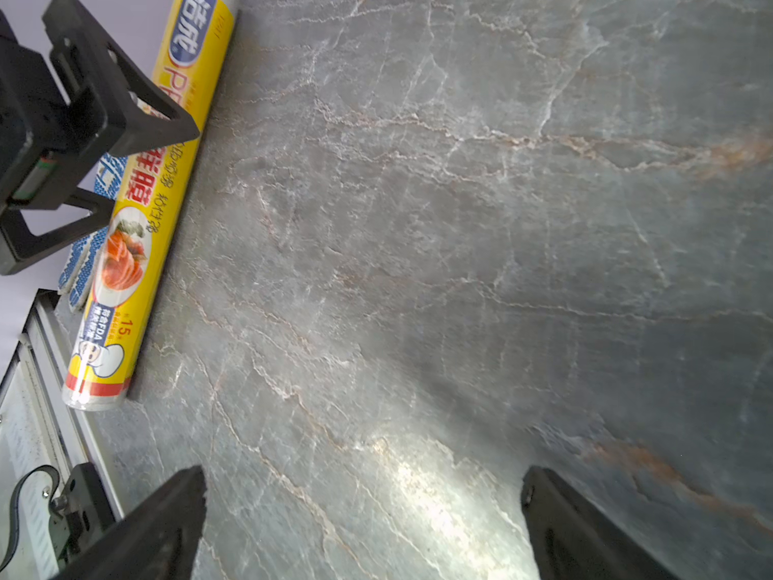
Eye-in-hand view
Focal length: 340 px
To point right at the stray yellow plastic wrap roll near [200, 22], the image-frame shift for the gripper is up.
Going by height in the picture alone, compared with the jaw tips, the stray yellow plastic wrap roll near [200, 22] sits higher.
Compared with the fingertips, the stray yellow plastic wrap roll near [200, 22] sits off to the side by 4.5 inches to the left.
